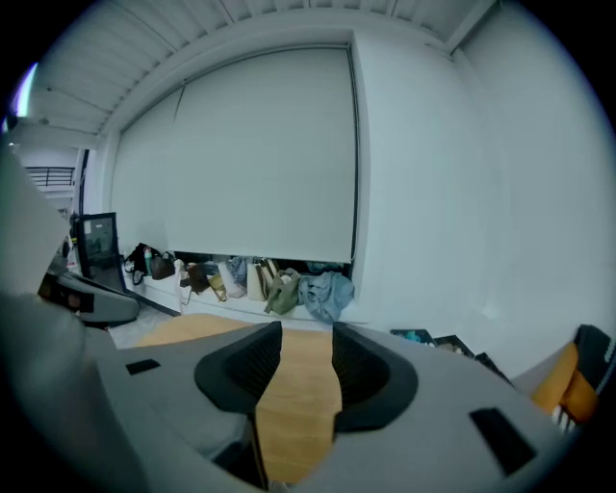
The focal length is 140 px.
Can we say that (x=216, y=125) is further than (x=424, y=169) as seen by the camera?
Yes

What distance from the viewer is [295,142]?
0.883 metres

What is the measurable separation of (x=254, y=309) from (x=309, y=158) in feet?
3.515

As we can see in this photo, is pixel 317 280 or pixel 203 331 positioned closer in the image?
pixel 203 331

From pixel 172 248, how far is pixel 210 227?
57.3 cm

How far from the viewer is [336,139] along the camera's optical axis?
85.4cm

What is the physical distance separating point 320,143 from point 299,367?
1.197 metres

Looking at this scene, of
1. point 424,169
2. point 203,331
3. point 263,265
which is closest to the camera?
point 203,331

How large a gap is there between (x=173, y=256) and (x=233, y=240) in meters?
0.837

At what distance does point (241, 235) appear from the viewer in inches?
40.69

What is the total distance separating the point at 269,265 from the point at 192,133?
1.411 m

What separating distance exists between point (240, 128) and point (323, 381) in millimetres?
1543

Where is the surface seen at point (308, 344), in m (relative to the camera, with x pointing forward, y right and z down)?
(0.487, 0.003, 0.360)

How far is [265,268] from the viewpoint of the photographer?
3.240 feet

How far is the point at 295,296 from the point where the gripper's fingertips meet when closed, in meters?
0.775

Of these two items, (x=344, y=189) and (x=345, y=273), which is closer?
(x=344, y=189)

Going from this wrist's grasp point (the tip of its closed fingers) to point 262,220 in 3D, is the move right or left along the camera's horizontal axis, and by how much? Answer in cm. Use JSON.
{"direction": "left", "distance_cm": 31.6}

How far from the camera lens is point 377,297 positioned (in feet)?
2.602

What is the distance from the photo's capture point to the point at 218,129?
0.897 metres

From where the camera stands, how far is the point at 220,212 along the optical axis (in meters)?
1.019

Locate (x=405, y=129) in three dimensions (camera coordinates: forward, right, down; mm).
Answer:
(616, 574, -696)

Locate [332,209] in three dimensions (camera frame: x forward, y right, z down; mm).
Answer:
(943, 164, -256)

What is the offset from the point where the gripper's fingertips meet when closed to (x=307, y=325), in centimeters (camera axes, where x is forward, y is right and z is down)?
(75.8, 0.5, 44.4)

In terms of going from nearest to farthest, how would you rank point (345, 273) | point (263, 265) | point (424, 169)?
point (424, 169) → point (263, 265) → point (345, 273)

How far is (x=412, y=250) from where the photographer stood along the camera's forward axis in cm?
73.2

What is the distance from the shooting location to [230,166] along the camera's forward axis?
0.948 m

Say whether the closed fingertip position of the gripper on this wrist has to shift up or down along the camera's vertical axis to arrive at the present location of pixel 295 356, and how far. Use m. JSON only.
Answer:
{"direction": "down", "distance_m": 0.316}
